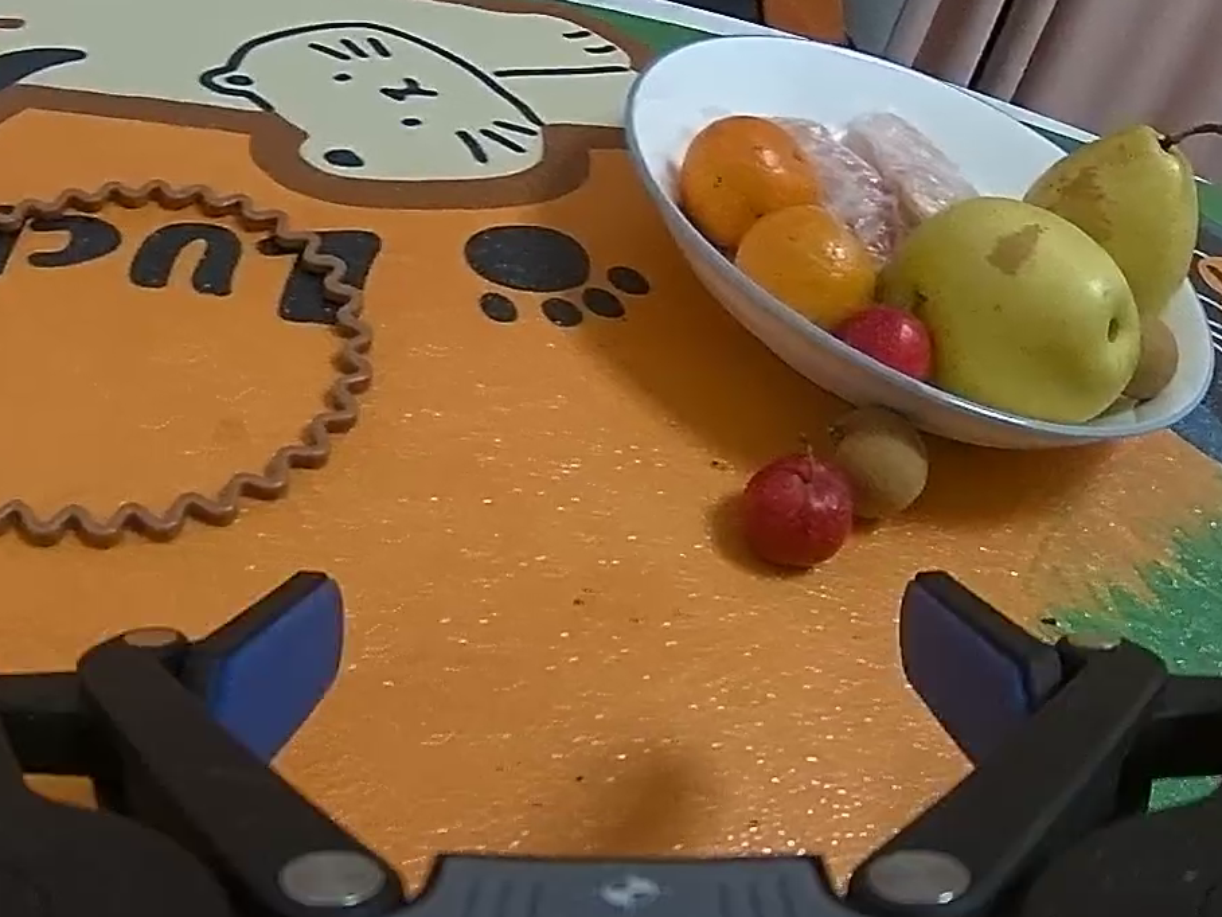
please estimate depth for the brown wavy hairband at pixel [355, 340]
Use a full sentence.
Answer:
Relative to the camera, the brown wavy hairband at pixel [355, 340] sits at a depth of 24.2 centimetres.
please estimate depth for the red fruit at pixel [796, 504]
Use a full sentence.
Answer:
Relative to the camera, the red fruit at pixel [796, 504] sits at a depth of 22.0 centimetres.
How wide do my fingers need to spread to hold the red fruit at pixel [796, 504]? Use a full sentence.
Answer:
Measured across, the red fruit at pixel [796, 504] comes to 2.6 centimetres.
